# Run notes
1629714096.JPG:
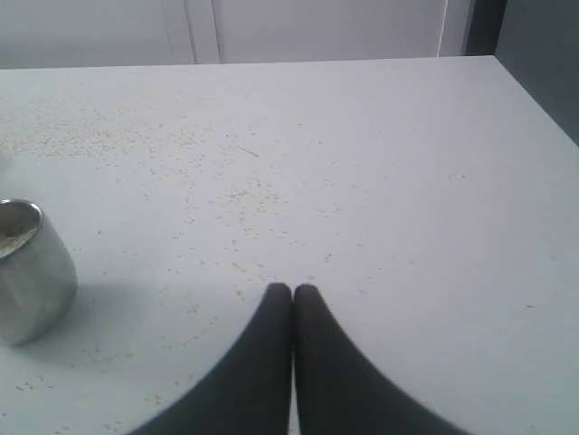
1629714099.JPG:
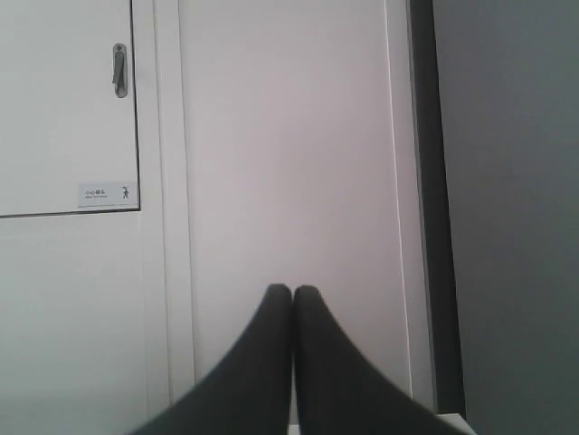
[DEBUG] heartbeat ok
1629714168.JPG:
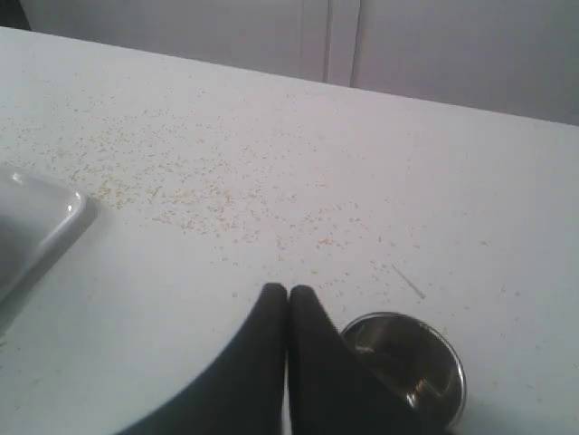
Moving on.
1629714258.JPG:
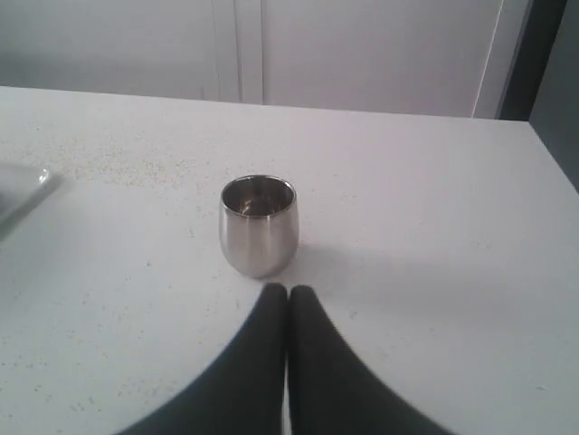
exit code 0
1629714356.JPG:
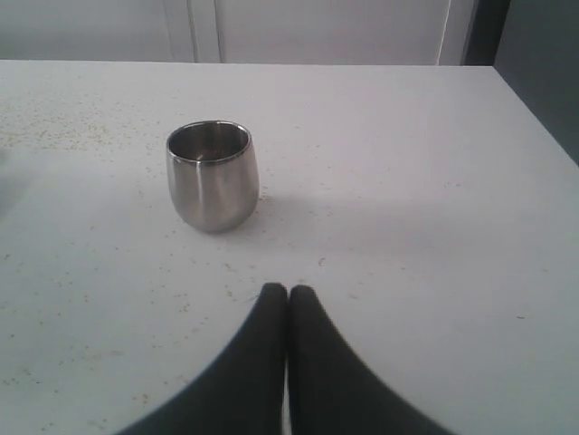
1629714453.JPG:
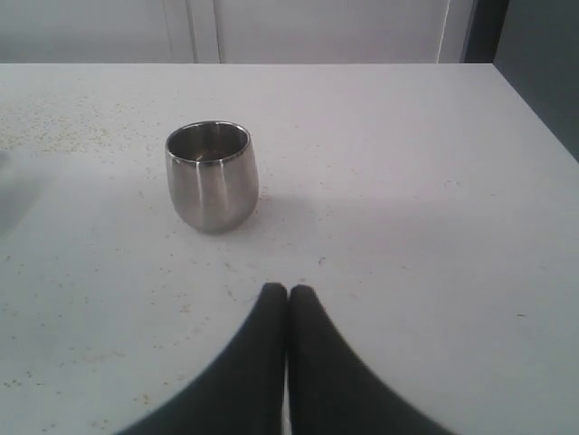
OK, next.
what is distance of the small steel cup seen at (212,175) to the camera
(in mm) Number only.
350
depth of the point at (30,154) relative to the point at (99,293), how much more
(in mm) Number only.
167
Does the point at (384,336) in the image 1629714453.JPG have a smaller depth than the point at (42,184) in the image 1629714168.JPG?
Yes.
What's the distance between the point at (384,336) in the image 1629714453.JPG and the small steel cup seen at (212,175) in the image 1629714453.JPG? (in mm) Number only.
174
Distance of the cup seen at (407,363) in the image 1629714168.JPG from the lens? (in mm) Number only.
265
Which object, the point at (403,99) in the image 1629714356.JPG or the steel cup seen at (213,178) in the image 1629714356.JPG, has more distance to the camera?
point at (403,99) in the image 1629714356.JPG
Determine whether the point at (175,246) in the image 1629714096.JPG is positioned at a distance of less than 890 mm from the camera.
Yes.
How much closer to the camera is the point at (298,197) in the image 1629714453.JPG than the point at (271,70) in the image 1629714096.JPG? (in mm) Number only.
253
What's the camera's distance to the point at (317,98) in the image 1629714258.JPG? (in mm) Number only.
1169
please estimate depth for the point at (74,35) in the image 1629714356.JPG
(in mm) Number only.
845
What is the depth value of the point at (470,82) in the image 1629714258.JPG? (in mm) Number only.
1087
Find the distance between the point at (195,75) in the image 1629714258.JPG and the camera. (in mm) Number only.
1163
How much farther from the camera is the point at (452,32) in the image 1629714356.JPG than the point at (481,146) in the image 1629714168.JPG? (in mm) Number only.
338
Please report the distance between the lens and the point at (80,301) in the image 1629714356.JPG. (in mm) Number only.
335
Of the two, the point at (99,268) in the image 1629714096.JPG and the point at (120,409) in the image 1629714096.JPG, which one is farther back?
point at (99,268) in the image 1629714096.JPG
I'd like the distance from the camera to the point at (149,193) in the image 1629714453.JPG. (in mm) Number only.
444
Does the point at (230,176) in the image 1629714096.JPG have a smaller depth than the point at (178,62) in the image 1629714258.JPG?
Yes.
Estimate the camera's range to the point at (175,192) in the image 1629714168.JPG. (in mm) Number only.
431
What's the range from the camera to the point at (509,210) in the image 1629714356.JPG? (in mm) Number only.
407
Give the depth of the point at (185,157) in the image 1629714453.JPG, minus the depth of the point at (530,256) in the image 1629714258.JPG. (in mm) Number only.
-61
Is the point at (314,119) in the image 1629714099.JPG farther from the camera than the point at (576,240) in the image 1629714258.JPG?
Yes.
